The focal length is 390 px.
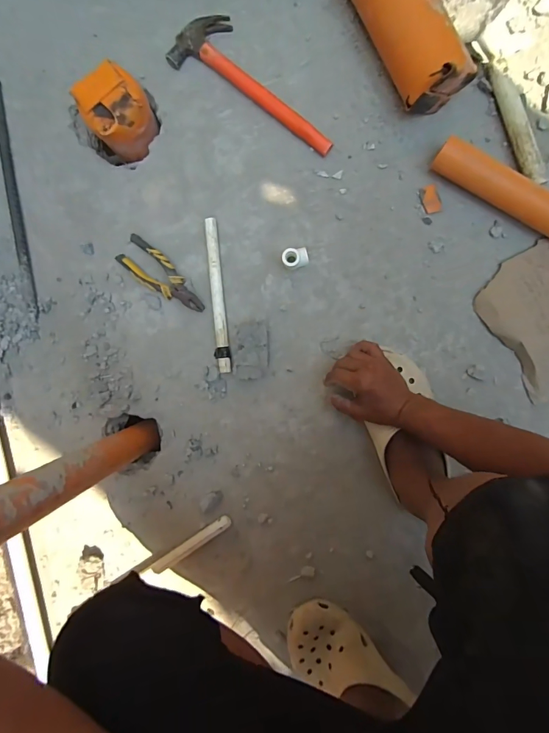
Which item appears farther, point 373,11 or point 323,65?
point 323,65

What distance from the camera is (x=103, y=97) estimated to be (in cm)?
60.1

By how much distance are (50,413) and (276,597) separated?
517 mm

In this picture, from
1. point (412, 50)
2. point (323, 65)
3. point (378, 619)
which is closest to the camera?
point (412, 50)

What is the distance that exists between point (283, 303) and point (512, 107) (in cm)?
48.3

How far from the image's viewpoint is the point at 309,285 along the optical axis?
2.182 ft

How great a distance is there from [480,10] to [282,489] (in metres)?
0.833

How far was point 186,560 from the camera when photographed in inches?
28.32

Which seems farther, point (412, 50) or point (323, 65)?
point (323, 65)

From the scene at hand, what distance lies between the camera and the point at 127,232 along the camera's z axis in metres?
0.676

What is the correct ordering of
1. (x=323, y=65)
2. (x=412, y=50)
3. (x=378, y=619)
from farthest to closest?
(x=378, y=619) → (x=323, y=65) → (x=412, y=50)

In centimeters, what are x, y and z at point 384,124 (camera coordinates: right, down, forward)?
(18.9, -41.8, 62.2)

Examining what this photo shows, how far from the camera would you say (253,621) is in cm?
72.2

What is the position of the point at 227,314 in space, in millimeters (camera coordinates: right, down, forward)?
(-82, -97, 686)

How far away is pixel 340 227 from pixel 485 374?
34.9 centimetres

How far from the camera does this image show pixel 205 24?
61.2cm

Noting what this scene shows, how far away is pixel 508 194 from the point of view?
567 mm

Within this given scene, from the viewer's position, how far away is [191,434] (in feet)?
2.310

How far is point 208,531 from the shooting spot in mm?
704

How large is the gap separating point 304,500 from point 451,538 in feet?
1.487

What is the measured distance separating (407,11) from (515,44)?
204mm

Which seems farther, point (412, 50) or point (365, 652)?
point (365, 652)

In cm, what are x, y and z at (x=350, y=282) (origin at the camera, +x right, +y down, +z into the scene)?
(13.3, -15.0, 65.9)
